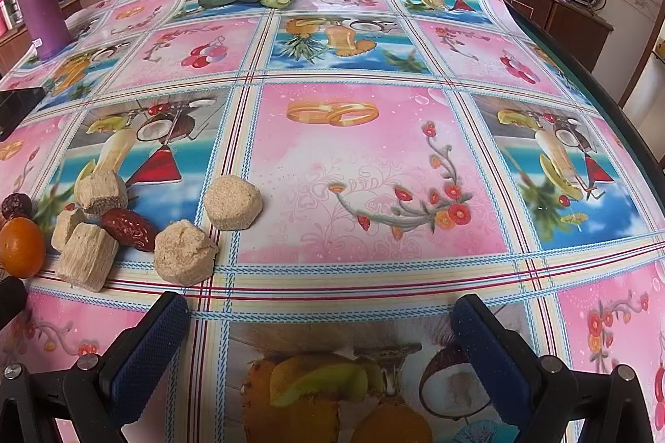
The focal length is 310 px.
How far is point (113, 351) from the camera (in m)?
0.066
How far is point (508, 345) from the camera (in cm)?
6.9
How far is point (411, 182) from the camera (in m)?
0.148
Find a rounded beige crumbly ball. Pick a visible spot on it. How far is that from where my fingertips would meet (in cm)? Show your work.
Where the fingertips would meet: at (320, 291), depth ≈ 12.9 cm
Rounded beige crumbly ball: at (234, 202), depth ≈ 12.3 cm
Forward = object depth - fingertip depth = 12.3 - 12.9 = -0.6 cm
Right of the fingertips ≈ -3.5 cm
Down from the fingertips ≈ -3.8 cm
Total distance = sqrt(forward^2 + right^2 + down^2) = sqrt((-0.6)^2 + (-3.5)^2 + (-3.8)^2) = 5.2 cm
